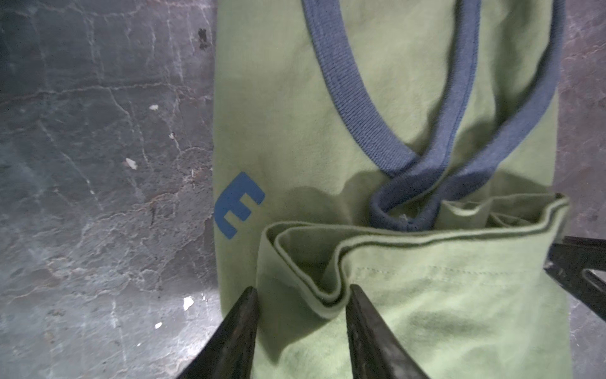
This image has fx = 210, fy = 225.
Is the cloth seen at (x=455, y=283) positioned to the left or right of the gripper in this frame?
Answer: right
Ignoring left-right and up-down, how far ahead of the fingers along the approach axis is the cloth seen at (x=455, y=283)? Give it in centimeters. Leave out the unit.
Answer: 0.8
